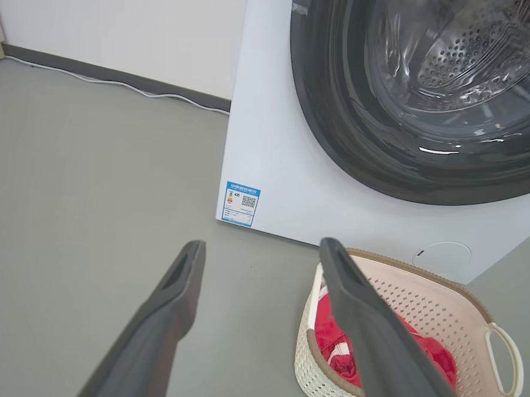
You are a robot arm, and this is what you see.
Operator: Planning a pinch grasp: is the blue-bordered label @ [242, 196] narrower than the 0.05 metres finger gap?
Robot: No
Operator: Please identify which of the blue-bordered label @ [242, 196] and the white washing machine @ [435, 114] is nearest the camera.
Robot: The white washing machine
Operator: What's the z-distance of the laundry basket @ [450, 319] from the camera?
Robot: Roughly 47.9 centimetres
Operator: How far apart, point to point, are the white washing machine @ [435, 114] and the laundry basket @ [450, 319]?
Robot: Roughly 33.4 centimetres
